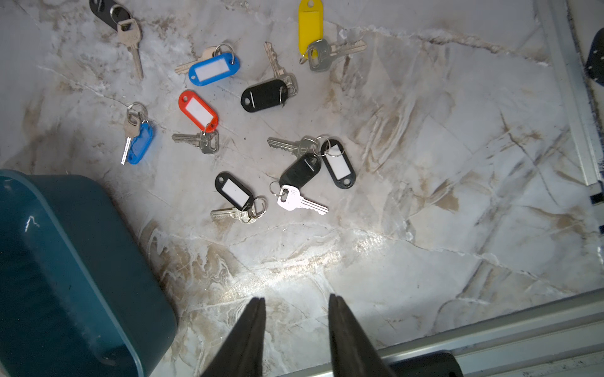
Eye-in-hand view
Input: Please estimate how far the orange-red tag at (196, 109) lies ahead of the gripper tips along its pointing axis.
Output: approx. 16.4 cm
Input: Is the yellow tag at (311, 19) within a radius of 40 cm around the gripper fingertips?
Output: yes
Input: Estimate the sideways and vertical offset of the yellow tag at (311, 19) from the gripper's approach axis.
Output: 1.0 cm to the right / 13.0 cm up
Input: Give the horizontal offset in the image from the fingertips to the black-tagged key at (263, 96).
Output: 3.5 cm to the left
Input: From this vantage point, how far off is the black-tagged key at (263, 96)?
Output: approx. 20.5 cm
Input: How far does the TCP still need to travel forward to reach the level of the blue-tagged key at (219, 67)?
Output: approx. 16.5 cm
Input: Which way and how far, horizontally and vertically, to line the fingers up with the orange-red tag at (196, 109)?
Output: 10.6 cm to the left / 5.8 cm up
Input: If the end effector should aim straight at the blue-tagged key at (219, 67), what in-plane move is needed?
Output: 7.7 cm to the left / 9.3 cm up
